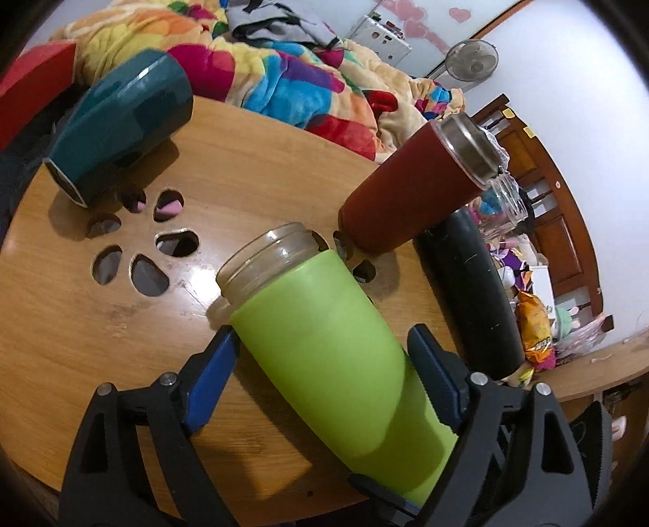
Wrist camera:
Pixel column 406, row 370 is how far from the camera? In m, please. 0.101
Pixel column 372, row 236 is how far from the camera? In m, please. 0.189
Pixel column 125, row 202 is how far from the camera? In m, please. 0.116
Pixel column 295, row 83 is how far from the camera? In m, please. 0.341
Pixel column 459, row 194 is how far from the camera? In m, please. 0.134
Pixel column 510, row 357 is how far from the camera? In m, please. 0.190
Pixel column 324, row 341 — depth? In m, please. 0.095
